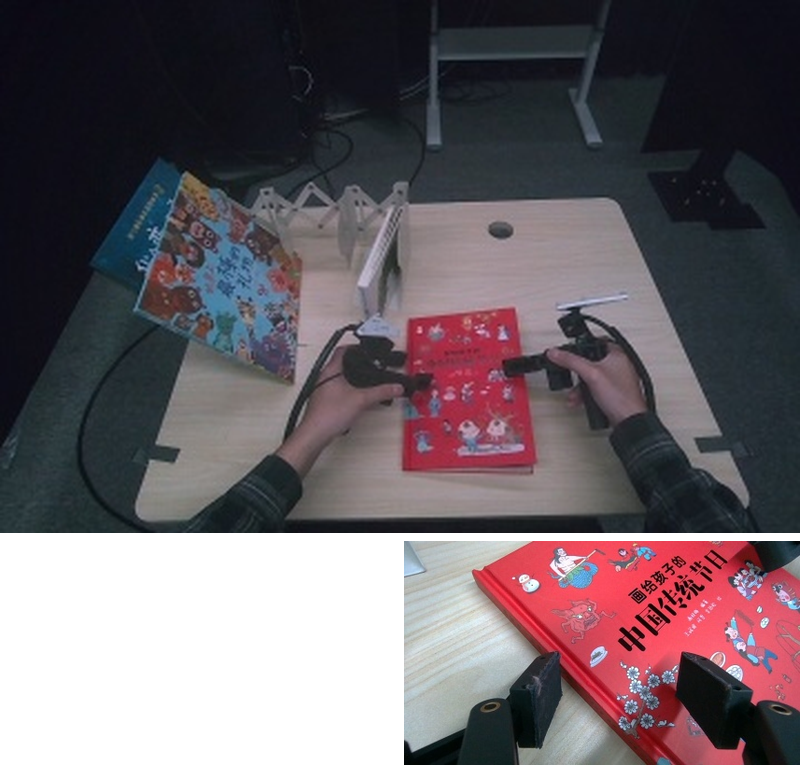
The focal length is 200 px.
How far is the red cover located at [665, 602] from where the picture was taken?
Approximately 4.7 inches.
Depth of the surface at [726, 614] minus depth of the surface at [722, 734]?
Approximately 2.3 inches.
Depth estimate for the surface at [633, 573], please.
Approximately 4.9 inches.
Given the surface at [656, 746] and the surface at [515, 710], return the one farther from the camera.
The surface at [656, 746].
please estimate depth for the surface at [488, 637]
Approximately 4.3 inches.
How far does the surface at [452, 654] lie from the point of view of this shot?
Approximately 3.9 inches.
